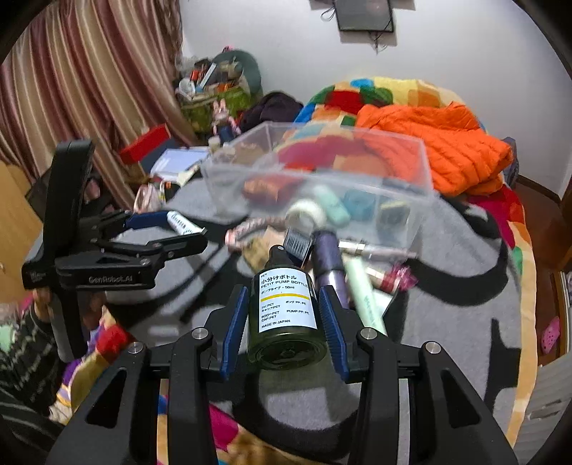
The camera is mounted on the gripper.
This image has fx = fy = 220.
The distance between the camera and the spot at [434, 88] comes out to 56.9 centimeters.
Measured from the camera, the green pump bottle at pixel [286, 311] is 10.6 centimeters away.
Between the spot at [329, 224] and the spot at [344, 55], the object deeper in the scene is the spot at [344, 55].
For the spot at [156, 74] versus the spot at [108, 279], the deeper object is the spot at [156, 74].
Between the spot at [206, 377] and the spot at [225, 311], the one closer to the camera is the spot at [206, 377].
The distance of the spot at [344, 55] from the green pump bottle at pixel [286, 311] is about 182.8 centimeters.
The spot at [329, 224] lies at a distance from the spot at [108, 279] of about 20.5 centimeters.
